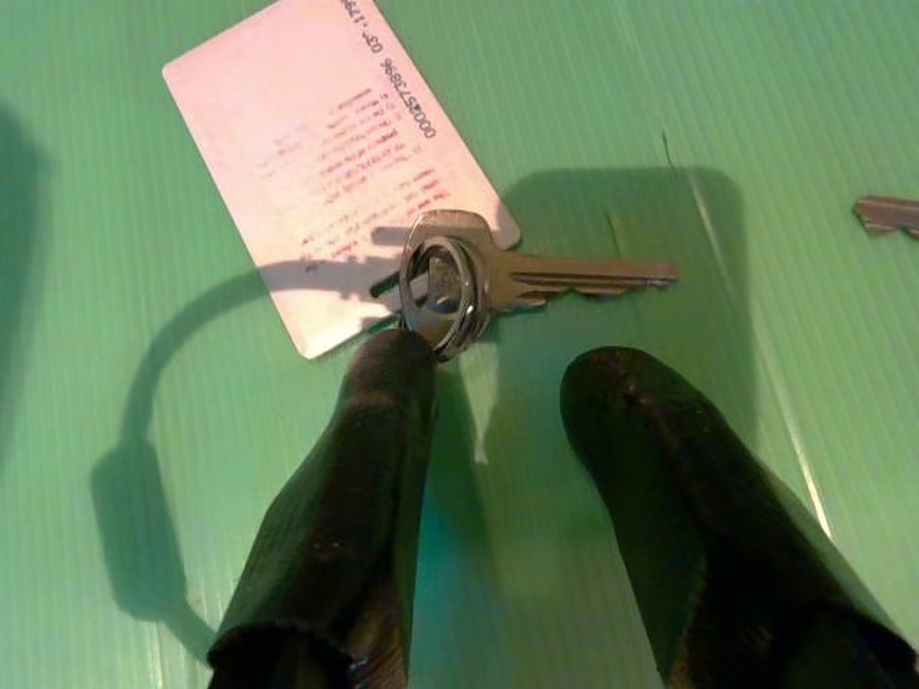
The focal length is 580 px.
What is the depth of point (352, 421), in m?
0.073
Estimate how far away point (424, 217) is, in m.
0.118
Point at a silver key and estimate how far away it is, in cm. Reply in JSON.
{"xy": [477, 279], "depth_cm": 10.8}
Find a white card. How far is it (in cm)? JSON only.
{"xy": [326, 142], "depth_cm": 12.6}
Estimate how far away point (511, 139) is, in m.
0.125
